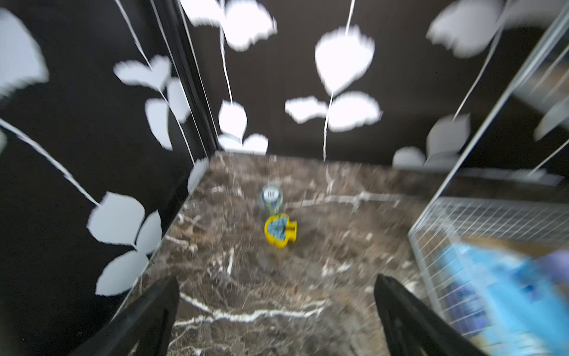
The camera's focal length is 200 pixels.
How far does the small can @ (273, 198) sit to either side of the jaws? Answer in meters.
The left/right gap between the gripper fingers and the small can @ (273, 198) measures 0.010 meters to the left.
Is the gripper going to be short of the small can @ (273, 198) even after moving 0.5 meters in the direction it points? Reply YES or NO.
NO.
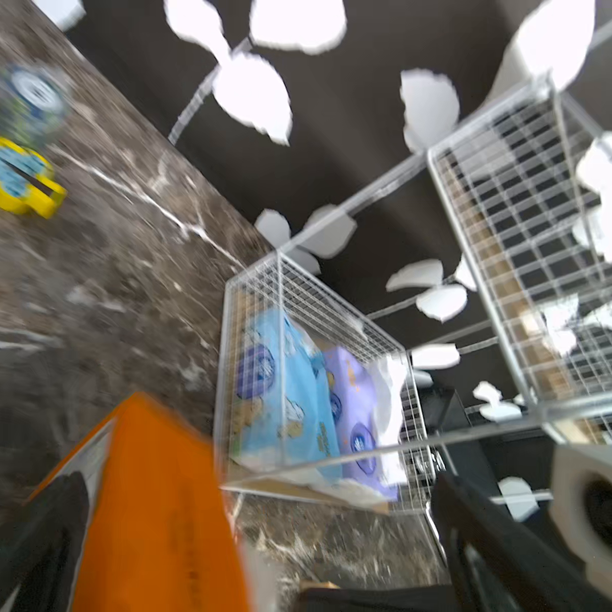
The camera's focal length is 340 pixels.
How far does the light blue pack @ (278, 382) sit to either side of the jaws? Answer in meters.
The left/right gap between the gripper fingers and the light blue pack @ (278, 382) measures 0.010 meters to the right.
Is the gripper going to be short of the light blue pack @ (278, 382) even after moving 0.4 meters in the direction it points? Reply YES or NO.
NO.
